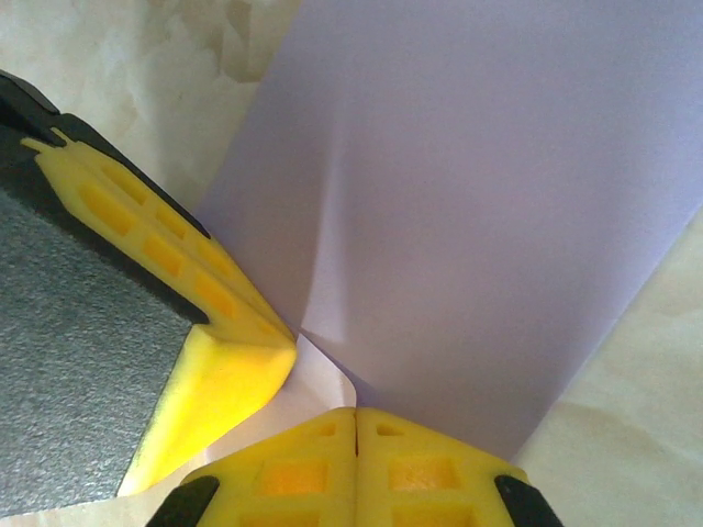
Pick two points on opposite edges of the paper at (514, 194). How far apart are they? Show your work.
Physical span: about 9.7 cm
Opposite edges: (268, 73), (655, 264)
Apparent span = sqrt((655 - 268)^2 + (264 - 73)^2) = 432 px
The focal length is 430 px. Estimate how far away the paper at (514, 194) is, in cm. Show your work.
Depth = focal length * physical span / apparent span = 430 * 9.7 / 432 = 9.7 cm
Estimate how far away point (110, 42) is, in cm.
14.2
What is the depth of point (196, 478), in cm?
6.4
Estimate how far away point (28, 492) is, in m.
0.066
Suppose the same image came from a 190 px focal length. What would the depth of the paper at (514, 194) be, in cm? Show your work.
Depth = focal length * physical span / apparent span = 190 * 9.7 / 432 = 4.3 cm
